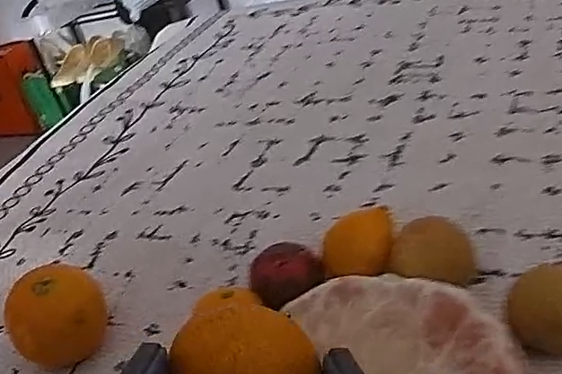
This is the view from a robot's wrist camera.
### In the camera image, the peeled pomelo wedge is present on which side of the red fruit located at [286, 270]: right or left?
right

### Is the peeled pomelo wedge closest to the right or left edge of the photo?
right

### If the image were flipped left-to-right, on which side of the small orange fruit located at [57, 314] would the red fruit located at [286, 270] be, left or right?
left

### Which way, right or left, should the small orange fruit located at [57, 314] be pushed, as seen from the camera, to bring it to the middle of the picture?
right

